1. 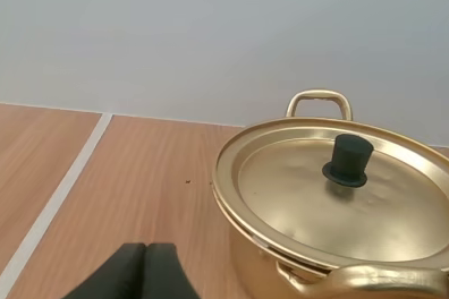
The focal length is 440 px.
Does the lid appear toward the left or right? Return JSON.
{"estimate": "right"}

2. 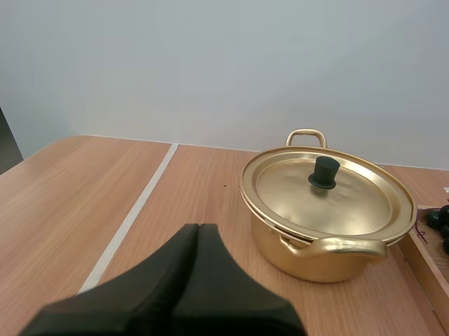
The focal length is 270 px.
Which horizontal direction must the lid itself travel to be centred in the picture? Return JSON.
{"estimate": "left"}

